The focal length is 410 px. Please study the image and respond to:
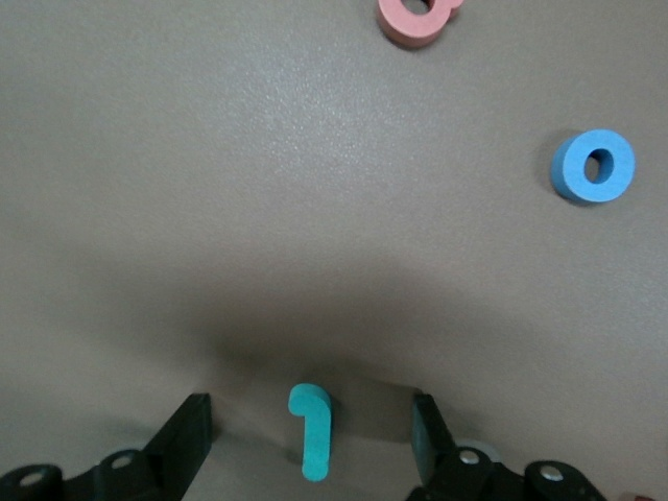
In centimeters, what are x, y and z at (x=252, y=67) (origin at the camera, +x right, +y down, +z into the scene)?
(-2.9, -6.3, 13.6)

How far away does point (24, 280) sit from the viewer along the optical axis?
14.0 cm

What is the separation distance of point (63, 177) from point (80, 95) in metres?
0.03

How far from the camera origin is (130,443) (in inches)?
5.77

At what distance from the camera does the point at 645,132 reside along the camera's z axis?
5.55 inches

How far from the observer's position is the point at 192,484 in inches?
5.84

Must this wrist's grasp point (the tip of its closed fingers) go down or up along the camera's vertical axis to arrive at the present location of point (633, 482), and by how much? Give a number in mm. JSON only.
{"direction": "down", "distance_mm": 24}

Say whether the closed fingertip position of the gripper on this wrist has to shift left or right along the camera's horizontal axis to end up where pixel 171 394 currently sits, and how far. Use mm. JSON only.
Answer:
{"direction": "left", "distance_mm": 49}

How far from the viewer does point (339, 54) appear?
13.6 cm

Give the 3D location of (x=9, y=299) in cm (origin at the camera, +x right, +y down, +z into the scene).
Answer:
(-11.5, 1.5, 14.1)

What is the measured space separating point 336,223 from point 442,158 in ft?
0.14

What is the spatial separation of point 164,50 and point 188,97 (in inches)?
0.68

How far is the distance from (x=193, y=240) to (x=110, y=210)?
0.03m

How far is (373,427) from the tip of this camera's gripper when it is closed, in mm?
28

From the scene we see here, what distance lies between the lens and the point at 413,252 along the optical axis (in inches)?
5.62

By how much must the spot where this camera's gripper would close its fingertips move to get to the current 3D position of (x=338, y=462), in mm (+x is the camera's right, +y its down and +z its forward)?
(11, 15, -15)

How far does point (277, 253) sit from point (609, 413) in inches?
5.39

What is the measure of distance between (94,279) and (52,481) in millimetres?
65

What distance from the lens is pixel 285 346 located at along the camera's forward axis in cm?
14.5

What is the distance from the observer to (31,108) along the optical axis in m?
0.14

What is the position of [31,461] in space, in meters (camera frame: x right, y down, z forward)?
(-0.111, 0.075, 0.146)

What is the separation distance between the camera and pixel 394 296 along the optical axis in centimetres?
14.4
